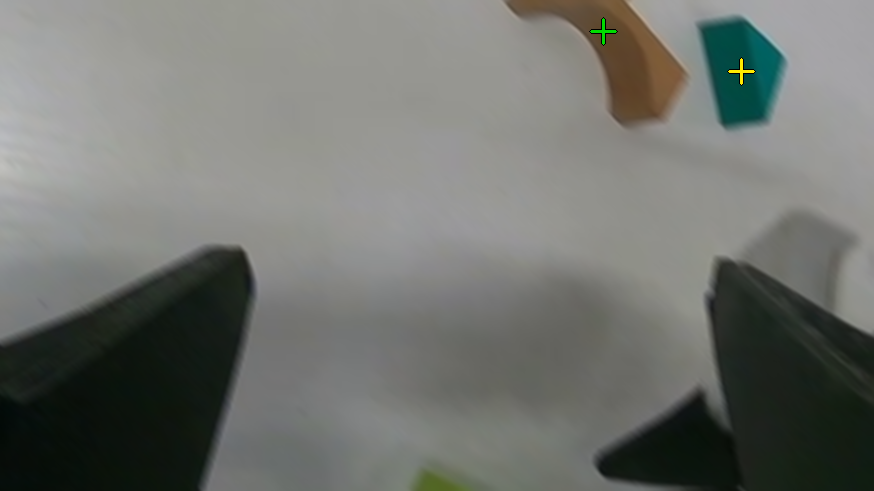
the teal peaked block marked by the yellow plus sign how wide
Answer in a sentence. The estimated width of the teal peaked block marked by the yellow plus sign is 0.032 meters.
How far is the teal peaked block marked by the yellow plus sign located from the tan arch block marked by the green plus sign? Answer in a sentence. As the crow flies, the teal peaked block marked by the yellow plus sign to the tan arch block marked by the green plus sign is 0.076 meters.
